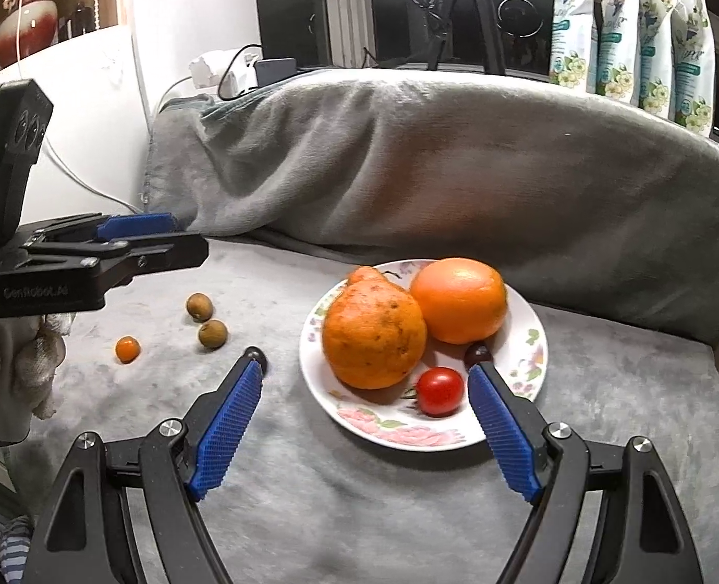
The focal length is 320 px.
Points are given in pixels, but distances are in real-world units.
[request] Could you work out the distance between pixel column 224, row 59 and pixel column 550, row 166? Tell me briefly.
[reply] Best guess: 15.9 in.
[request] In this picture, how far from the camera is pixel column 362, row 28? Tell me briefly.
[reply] Roughly 31.2 in.
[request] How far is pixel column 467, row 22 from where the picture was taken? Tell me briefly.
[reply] Approximately 34.7 in.
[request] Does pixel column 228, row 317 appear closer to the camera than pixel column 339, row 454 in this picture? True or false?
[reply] False
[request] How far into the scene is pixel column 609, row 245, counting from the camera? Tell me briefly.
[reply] The camera is 8.3 in from pixel column 609, row 245.
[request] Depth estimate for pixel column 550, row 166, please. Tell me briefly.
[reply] About 8.0 in.
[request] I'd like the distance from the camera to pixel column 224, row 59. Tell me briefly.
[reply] Approximately 12.4 in.
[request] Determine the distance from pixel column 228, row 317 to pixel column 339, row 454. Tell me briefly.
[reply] Close to 7.1 in.
